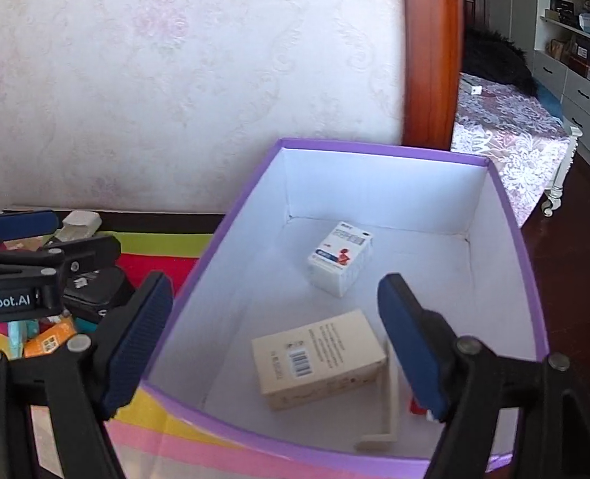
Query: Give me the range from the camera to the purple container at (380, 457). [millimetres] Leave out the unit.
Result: 133
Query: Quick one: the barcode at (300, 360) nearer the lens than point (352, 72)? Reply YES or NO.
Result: YES
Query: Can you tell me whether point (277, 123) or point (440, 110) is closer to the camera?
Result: point (440, 110)
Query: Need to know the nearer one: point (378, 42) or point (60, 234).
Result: point (378, 42)
